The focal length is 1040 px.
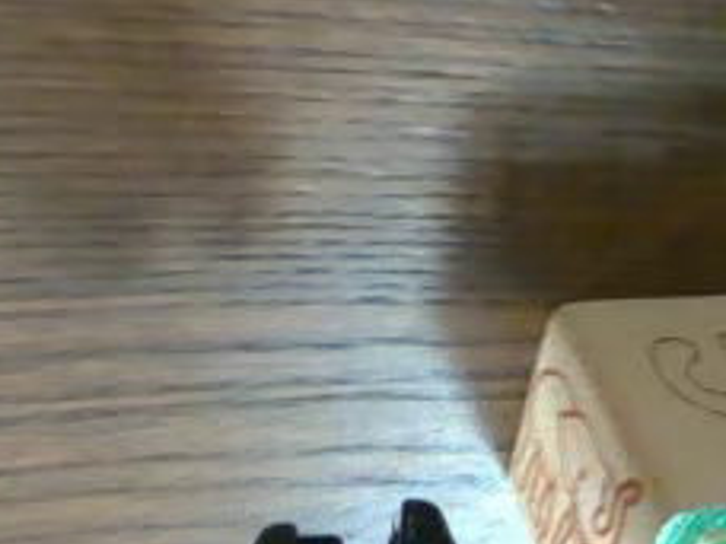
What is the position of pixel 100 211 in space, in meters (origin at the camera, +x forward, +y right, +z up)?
(0.101, -0.026, 0.006)

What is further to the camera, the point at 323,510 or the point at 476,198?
the point at 323,510

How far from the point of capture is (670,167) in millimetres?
111

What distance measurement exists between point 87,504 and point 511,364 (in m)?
0.05

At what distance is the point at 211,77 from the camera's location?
3.74 inches

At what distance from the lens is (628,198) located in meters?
0.11

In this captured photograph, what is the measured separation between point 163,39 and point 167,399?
4.4cm

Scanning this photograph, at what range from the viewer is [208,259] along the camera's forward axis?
107 mm

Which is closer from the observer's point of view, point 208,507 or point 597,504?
point 597,504

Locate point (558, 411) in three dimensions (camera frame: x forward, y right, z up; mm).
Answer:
(117, 22, -15)

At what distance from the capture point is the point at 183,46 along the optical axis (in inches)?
3.64

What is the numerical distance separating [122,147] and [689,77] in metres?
0.06

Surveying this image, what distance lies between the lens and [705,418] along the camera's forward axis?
0.11 metres

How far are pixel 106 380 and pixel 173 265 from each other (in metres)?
0.02

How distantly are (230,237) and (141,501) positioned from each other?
4.0 centimetres

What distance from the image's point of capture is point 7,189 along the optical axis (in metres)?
0.10

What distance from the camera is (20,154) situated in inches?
3.78

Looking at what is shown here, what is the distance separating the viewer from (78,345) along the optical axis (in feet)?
0.36

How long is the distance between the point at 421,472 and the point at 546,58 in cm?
5.7

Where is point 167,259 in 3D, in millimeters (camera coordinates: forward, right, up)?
(106, -20, 1)
